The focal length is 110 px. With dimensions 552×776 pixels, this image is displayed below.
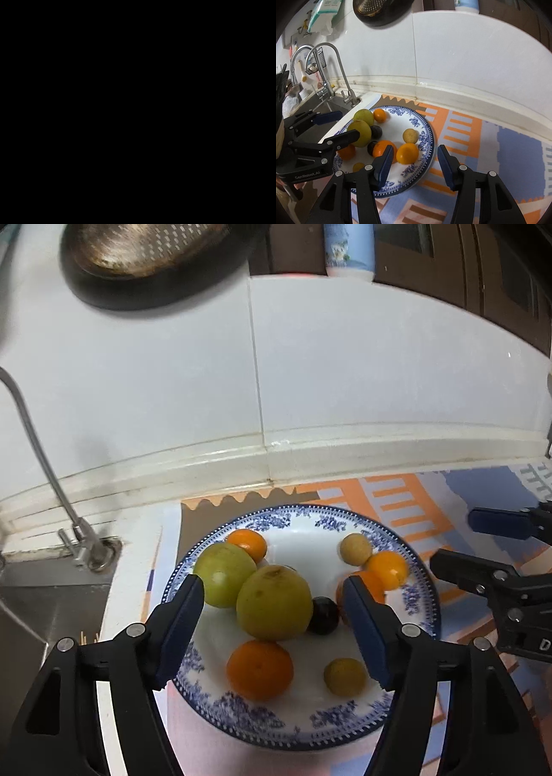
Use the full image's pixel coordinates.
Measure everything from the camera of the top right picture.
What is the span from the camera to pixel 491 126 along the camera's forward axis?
207mm

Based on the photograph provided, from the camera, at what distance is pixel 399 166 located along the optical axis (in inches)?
6.35

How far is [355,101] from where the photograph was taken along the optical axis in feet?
1.116

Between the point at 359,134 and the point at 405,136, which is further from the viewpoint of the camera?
the point at 405,136

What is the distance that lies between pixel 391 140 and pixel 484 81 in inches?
9.79

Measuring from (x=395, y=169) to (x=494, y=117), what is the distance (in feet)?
0.873

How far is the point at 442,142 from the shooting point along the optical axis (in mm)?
196

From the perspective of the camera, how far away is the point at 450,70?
0.228m

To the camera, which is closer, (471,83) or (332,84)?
(471,83)

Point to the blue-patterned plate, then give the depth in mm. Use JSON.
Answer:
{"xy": [427, 148], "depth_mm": 175}

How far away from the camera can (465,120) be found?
0.749 feet

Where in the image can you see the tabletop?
[517,155]

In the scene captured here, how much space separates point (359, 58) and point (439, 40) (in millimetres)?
306

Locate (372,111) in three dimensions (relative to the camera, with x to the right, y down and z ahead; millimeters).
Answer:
(-114, -18, 263)

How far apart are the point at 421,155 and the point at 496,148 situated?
0.519ft

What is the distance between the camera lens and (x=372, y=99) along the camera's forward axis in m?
0.334

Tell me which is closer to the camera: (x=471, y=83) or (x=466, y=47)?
(x=466, y=47)

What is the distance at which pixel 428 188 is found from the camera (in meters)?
0.135

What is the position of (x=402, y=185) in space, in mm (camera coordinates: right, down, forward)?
(-19, 95, 130)
